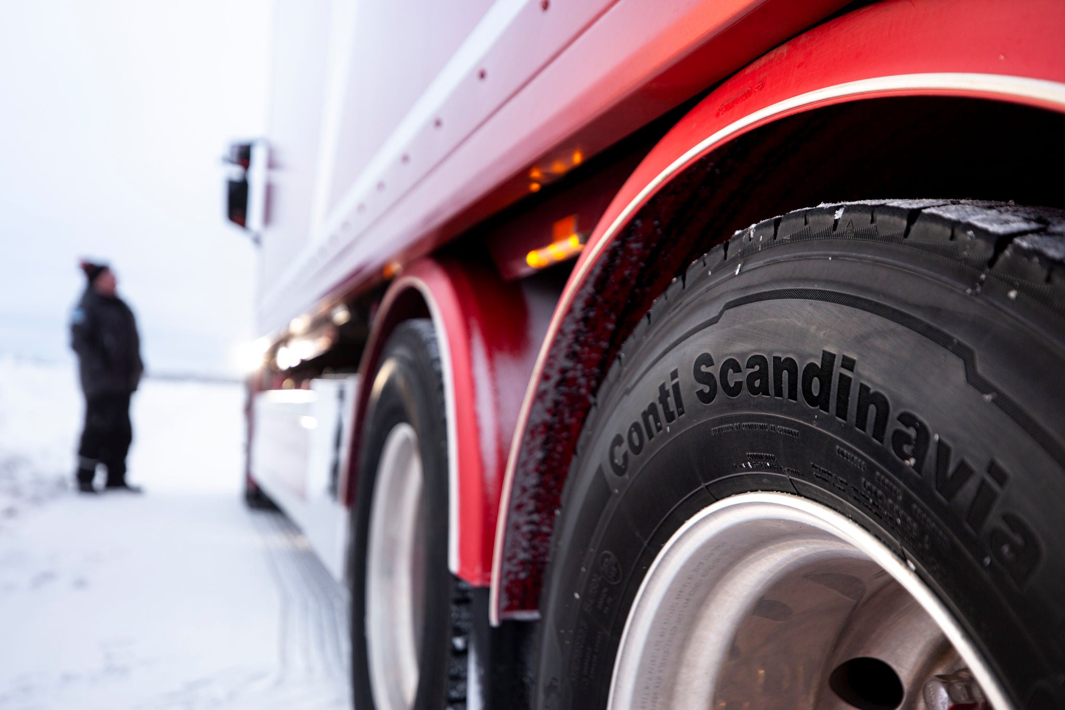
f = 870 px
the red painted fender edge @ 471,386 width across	0.5 metres
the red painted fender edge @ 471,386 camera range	2.4 metres
